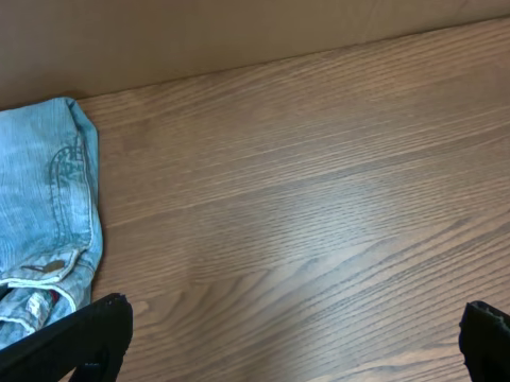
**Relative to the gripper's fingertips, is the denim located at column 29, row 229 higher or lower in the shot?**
higher

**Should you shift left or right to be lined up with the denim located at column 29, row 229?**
left

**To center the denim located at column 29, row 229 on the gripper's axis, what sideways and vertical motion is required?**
left 26.5 cm and down 10.9 cm

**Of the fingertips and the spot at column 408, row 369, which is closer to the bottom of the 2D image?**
the spot at column 408, row 369

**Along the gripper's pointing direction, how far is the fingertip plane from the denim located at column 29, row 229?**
21.4 cm

